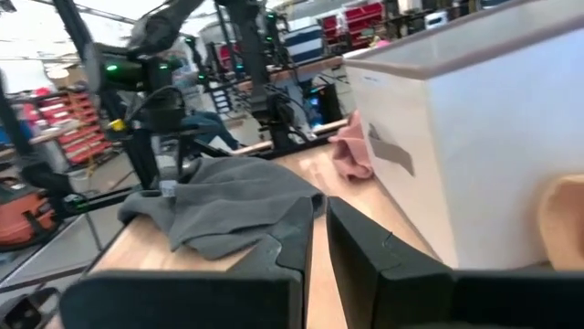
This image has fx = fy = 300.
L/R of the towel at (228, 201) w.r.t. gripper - left
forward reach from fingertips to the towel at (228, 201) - 36.4 centimetres
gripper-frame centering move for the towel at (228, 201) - left by 11.7 centimetres / down by 18.3 centimetres
